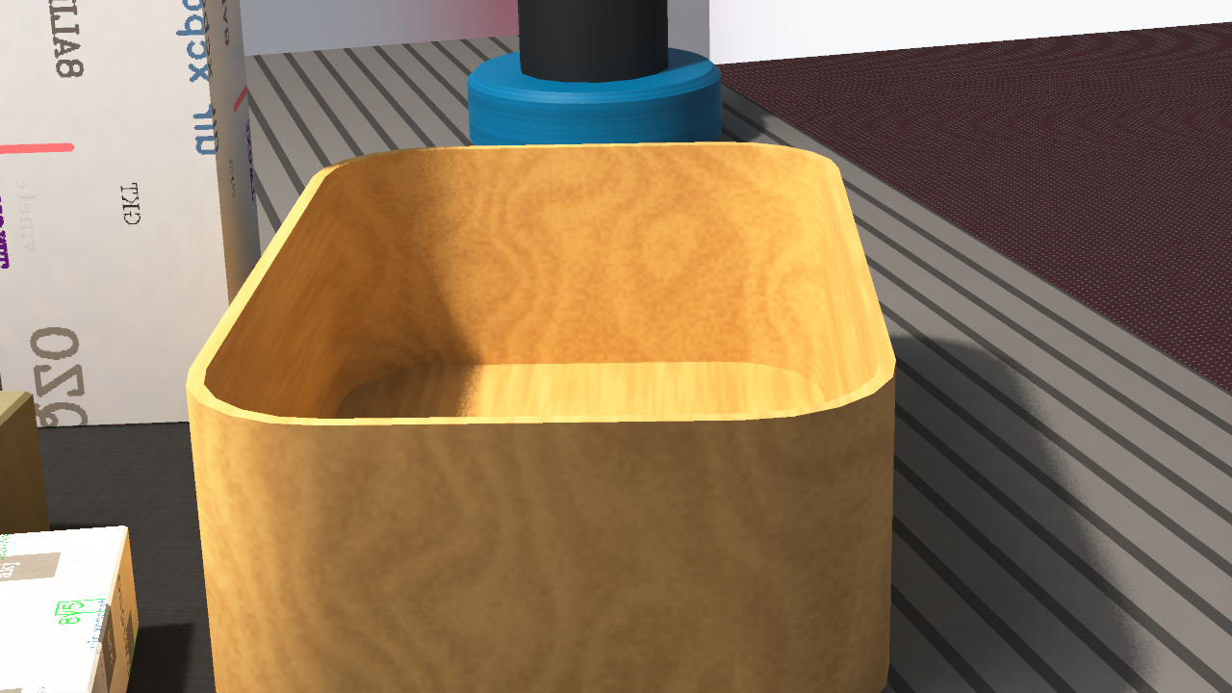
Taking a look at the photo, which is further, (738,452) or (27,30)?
(27,30)

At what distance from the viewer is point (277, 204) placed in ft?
2.900

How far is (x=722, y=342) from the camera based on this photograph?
0.672 meters

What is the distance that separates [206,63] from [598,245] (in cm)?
13.7

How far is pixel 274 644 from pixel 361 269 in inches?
8.67

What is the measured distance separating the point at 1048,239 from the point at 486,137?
2.982 meters

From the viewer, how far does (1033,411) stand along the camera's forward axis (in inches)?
25.05

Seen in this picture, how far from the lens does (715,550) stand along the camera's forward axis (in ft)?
1.439

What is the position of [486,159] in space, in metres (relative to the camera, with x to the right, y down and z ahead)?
(-0.041, -0.059, 0.655)

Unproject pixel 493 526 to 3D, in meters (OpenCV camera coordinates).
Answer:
(-0.026, 0.038, 0.438)

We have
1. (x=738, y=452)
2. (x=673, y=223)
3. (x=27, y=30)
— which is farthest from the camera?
(x=673, y=223)

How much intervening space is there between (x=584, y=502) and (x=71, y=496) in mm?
214

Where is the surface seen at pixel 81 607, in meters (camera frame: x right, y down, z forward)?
(-0.118, 0.058, 0.460)

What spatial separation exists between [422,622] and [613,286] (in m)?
0.238

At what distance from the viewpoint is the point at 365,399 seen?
0.649 m

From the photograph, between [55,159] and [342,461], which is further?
[55,159]

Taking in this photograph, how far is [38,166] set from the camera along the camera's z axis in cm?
61.3

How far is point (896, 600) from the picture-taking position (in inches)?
20.37

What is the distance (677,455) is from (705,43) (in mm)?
2335

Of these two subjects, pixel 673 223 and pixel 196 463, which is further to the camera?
pixel 673 223

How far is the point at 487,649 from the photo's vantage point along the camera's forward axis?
1.469ft

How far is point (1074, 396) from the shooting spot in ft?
2.125

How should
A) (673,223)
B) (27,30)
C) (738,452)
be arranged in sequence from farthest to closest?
(673,223) > (27,30) > (738,452)
